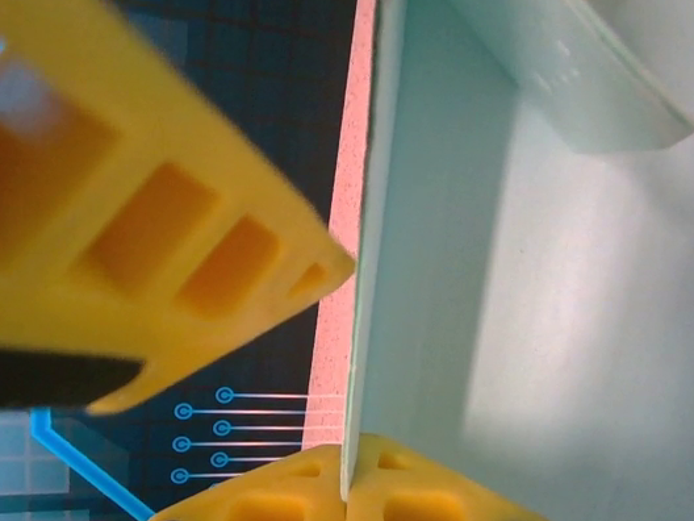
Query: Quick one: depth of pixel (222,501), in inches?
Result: 2.6 inches
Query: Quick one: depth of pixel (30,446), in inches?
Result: 18.5 inches
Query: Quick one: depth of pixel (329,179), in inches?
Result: 19.2 inches
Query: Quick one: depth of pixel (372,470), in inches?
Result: 3.0 inches
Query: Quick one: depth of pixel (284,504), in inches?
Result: 2.7 inches
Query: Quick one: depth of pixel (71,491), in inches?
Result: 19.3 inches
